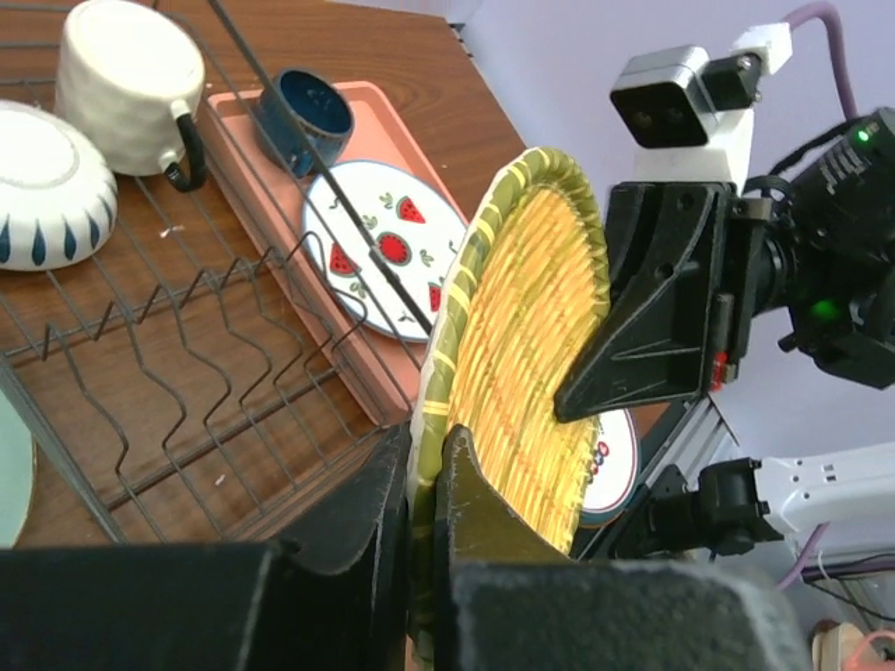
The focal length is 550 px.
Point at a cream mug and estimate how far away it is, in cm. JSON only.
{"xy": [132, 70], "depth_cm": 35.5}
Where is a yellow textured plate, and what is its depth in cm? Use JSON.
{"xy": [526, 285], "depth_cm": 19.1}
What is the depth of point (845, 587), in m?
0.789
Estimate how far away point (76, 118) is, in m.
0.371
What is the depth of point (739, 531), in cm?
54.8
